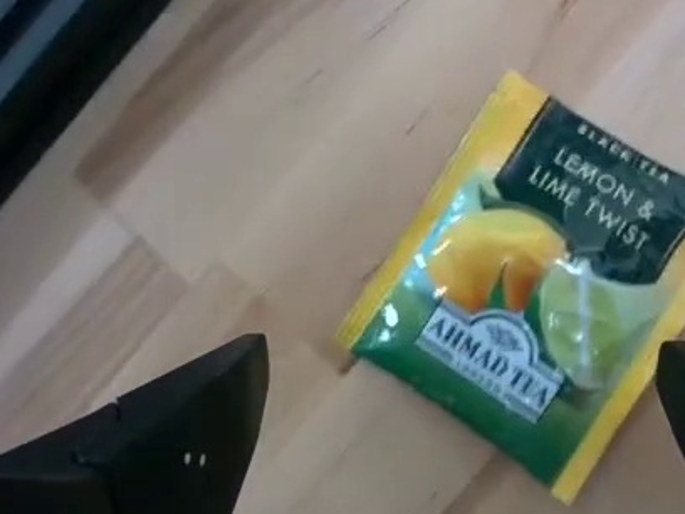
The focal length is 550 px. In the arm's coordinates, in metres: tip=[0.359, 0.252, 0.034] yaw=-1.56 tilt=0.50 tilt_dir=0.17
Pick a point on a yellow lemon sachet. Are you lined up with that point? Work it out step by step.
Yellow lemon sachet: pixel (541, 279)
Where the gripper would land: (471, 359)
Gap right in the picture ≈ 0.016 m
Gap up in the picture ≈ 0.018 m
Picture right, in the arm's axes = (cos(yaw), sin(yaw)) = (cos(-1.56), sin(-1.56)) = (0.011, -1.000)
Picture up, in the arm's axes = (-sin(yaw), cos(yaw)) = (1.000, 0.011)
Move = gap right × picture right + gap up × picture up = 0.016 × (0.011, -1.000) + 0.018 × (1.000, 0.011) = (0.018, -0.016) m
New position = tip + move = (0.359, 0.252) + (0.018, -0.016) = (0.377, 0.236) m
Length of the move = √(0.018² + (-0.016)²) = 0.024 m
Lined up (within 0.02 m)? 0.024 ≥ 0.02, so no
